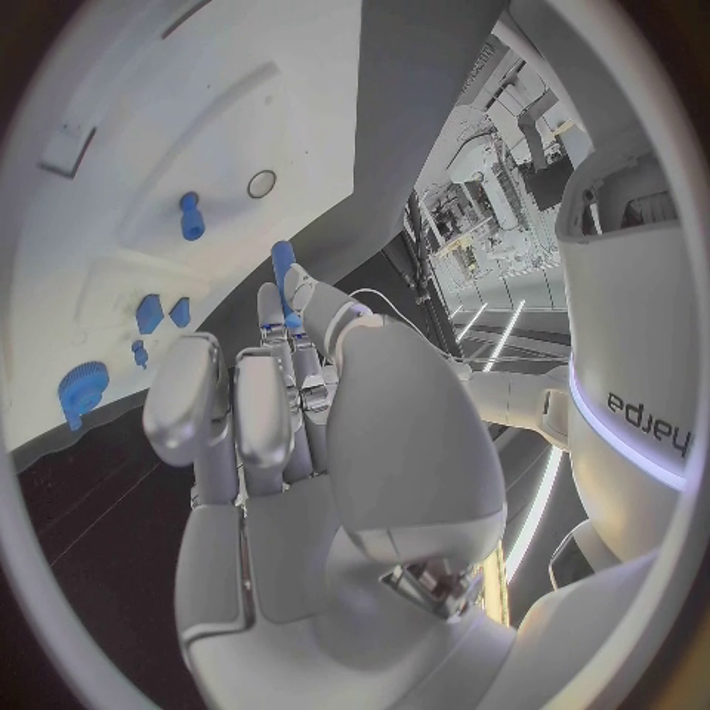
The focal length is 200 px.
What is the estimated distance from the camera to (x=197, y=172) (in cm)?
7.3

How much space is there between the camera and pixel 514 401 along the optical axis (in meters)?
0.313

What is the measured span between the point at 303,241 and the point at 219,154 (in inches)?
6.99

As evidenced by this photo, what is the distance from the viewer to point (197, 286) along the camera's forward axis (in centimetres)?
15.6

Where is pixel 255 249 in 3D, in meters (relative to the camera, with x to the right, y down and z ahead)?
(-0.096, -0.087, 0.183)

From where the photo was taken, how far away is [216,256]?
14.6 cm

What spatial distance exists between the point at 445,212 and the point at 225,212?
363.5cm

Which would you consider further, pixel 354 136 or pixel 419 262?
pixel 419 262

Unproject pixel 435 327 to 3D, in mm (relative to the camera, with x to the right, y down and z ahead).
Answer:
(308, -74, 660)

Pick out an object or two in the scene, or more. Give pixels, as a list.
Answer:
- board [224,89]
- gear [82,391]

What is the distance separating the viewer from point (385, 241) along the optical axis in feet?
1.872

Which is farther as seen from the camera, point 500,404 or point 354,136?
point 500,404

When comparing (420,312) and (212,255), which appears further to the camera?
(420,312)

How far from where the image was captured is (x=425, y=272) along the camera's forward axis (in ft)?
2.070

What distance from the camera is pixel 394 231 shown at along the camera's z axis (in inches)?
20.66

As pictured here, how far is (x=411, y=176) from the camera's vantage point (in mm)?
267

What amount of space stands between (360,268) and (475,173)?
252.5 cm

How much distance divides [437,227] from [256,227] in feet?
11.381
